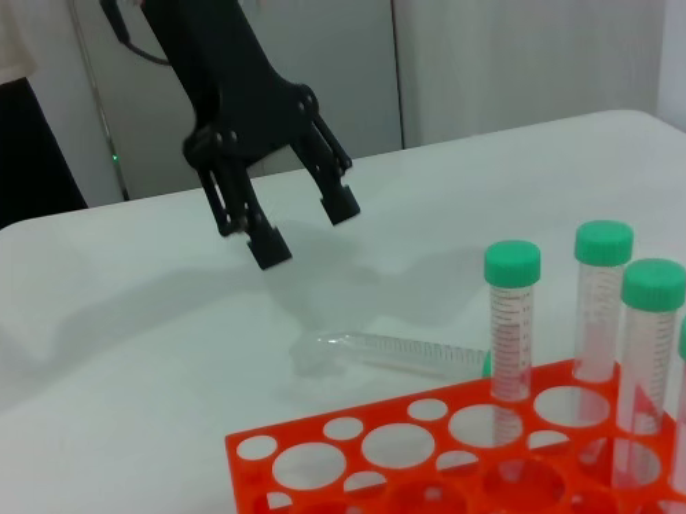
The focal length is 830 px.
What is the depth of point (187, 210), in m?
0.726
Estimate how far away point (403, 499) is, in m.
0.310
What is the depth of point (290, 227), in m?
0.679
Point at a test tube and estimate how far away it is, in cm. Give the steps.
Pixel: (605, 241)
Opposite edges: (586, 381), (607, 220)
Size in the image = sqrt((607 - 586)^2 + (381 - 220)^2) = 162 px
Physical size ≈ 6.4 cm
Distance from the camera = focal length * physical size / size in the image = 830 * 6.4 / 162 = 32.8 cm
